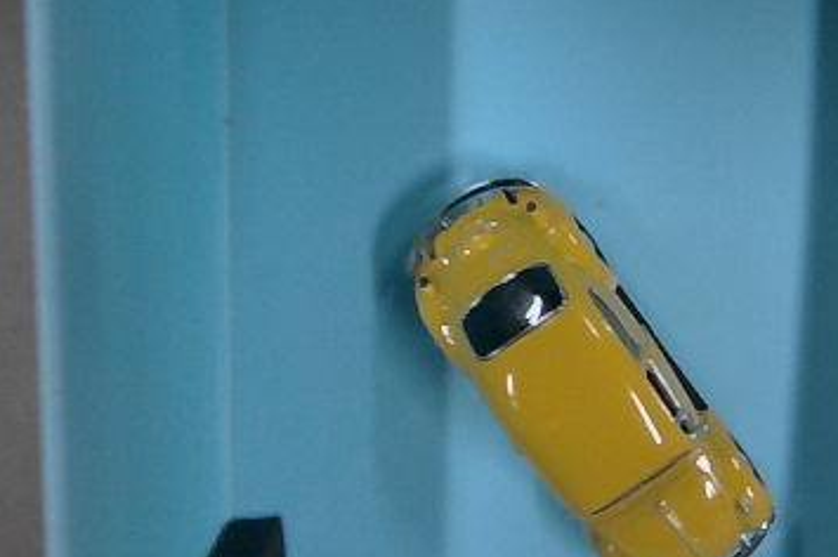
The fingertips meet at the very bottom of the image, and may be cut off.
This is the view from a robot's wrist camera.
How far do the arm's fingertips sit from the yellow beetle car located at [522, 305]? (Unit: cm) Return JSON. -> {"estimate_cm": 11.0}
